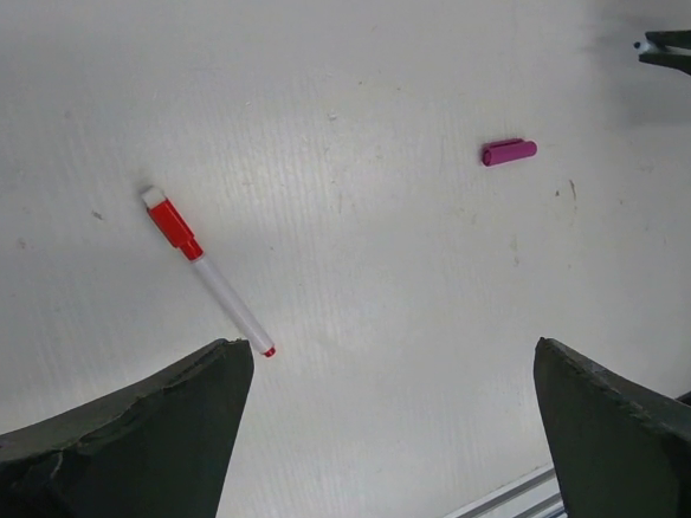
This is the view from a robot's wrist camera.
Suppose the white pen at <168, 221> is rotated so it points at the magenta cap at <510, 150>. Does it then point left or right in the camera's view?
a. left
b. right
b. right
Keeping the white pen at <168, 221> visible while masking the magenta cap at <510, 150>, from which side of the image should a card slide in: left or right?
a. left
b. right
b. right
